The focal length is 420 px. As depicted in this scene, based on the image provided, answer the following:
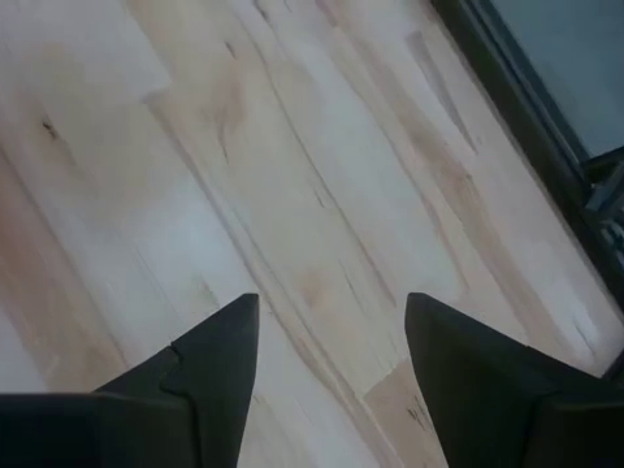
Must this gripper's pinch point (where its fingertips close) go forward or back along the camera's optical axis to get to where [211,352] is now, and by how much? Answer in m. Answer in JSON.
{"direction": "back", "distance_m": 0.040}

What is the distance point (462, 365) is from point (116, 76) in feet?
0.79

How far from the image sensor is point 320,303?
0.821ft

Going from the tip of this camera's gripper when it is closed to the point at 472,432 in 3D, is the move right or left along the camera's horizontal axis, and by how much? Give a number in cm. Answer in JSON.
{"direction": "right", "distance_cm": 2.3}

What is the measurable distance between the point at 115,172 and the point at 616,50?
7.828 feet

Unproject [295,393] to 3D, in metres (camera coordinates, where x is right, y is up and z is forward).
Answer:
(-0.009, -0.088, 0.232)

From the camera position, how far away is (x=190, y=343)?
7.3 cm

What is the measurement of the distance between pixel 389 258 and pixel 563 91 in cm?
183.4

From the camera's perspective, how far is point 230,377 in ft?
0.25

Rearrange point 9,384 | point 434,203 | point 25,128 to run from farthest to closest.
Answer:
point 434,203
point 25,128
point 9,384

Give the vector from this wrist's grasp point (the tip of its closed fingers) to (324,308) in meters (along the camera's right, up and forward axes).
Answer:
(0.001, -0.025, 0.141)

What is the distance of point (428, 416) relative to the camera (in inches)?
10.21

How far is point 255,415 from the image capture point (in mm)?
221

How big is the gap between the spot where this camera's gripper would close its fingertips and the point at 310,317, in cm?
14.0

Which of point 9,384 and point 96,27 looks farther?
point 96,27

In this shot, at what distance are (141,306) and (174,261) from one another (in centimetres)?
2.9

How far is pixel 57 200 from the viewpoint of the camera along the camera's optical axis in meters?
0.21

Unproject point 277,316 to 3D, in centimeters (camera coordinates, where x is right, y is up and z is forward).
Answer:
(-2.0, -4.7, 23.8)

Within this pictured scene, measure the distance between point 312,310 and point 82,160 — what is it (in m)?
0.15

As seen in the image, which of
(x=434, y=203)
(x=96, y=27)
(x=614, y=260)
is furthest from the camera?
(x=614, y=260)

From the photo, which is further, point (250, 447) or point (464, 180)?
point (464, 180)

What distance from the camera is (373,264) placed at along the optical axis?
0.27m

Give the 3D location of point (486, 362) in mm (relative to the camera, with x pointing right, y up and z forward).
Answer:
(29, -21, 70)

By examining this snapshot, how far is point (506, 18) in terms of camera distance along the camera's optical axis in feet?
5.57

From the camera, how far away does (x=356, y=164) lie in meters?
0.28

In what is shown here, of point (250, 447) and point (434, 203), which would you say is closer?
point (250, 447)
